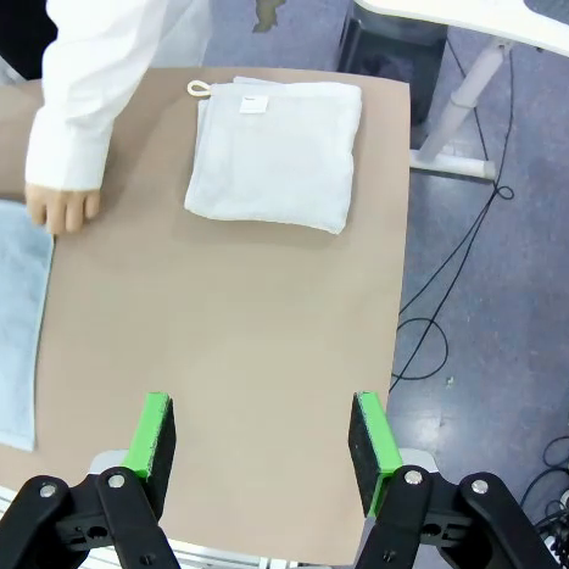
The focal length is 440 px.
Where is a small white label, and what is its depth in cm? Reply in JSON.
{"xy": [252, 104], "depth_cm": 48.8}
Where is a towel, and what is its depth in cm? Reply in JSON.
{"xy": [274, 161], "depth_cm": 46.9}
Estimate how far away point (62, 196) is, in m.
0.45
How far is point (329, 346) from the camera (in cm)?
48.0
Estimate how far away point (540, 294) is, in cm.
127.3
